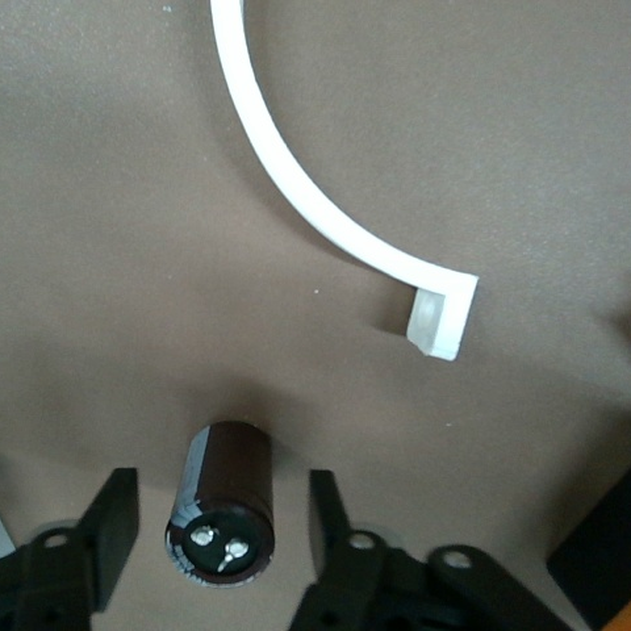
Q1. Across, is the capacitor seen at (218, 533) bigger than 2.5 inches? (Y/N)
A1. N

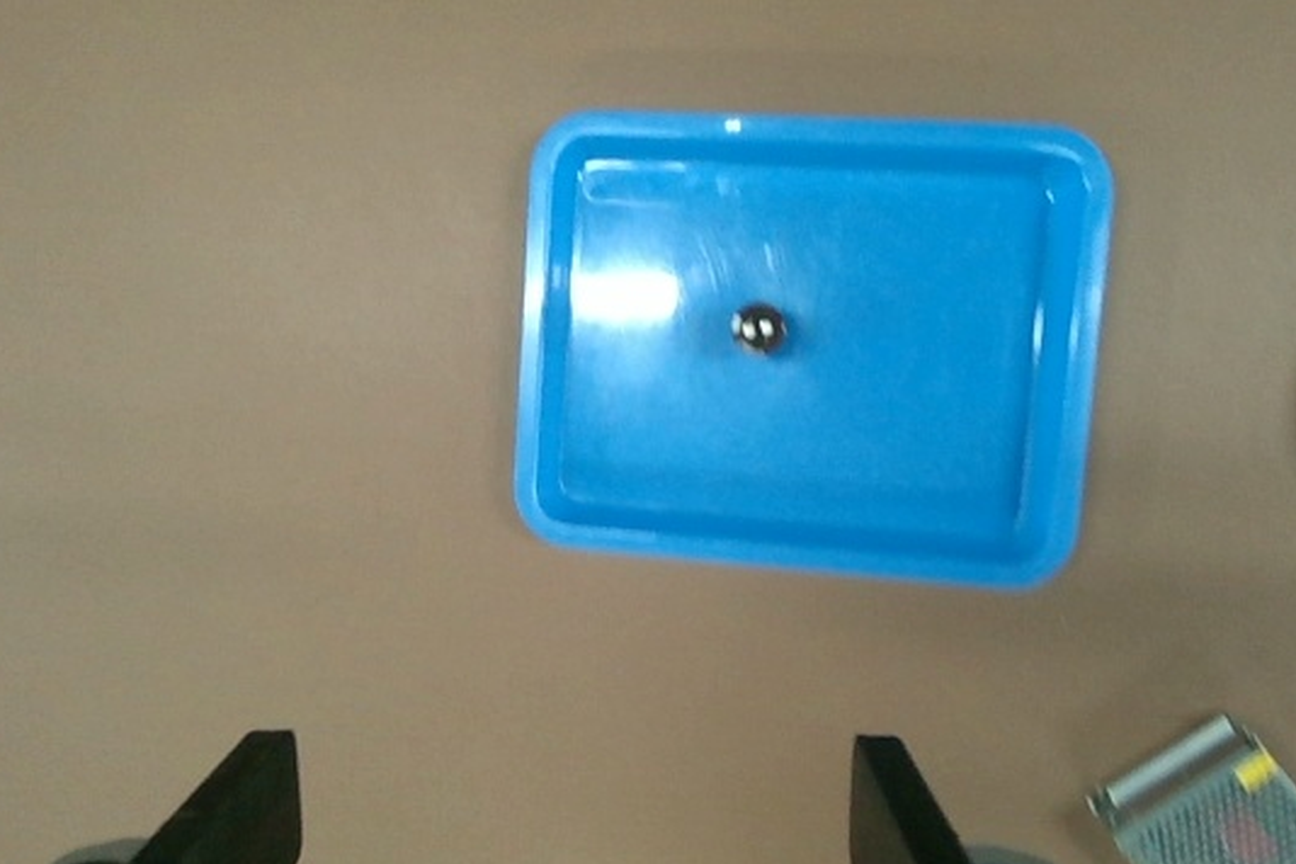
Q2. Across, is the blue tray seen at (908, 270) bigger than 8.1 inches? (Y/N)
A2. Y

